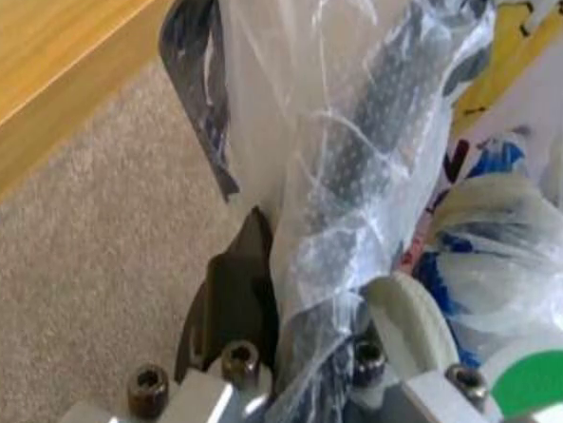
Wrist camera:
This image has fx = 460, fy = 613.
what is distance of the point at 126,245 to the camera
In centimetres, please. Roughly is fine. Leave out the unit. 43
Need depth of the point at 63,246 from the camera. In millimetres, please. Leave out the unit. 400
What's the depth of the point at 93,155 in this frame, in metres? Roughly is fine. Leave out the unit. 0.45
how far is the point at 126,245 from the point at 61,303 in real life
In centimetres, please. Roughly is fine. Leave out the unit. 7
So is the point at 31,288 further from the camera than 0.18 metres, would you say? yep
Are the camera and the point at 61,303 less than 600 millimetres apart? yep
